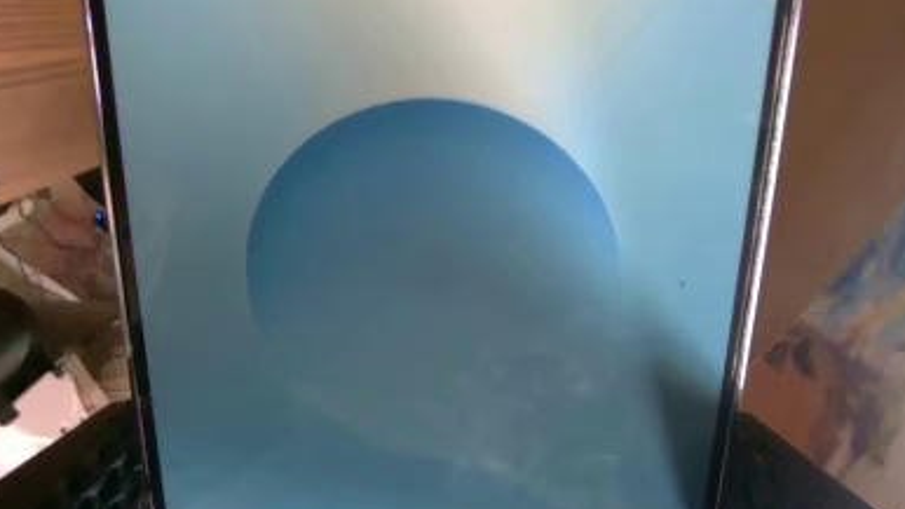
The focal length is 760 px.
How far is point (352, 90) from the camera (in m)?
0.078
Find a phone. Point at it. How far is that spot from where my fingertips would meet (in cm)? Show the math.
Where the fingertips would meet: pixel (427, 444), depth ≈ 9.5 cm
Phone: pixel (441, 22), depth ≈ 7.5 cm
Ahead = object depth - fingertip depth = 7.5 - 9.5 = -2.0 cm
Right of the fingertips ≈ 0.2 cm
Down from the fingertips ≈ -4.9 cm
Straight-line distance = sqrt(ahead^2 + right^2 + down^2) = sqrt((-2.0)^2 + 0.2^2 + (-4.9)^2) = 5.3 cm
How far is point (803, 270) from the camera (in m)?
0.910
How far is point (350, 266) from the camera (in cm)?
8.4
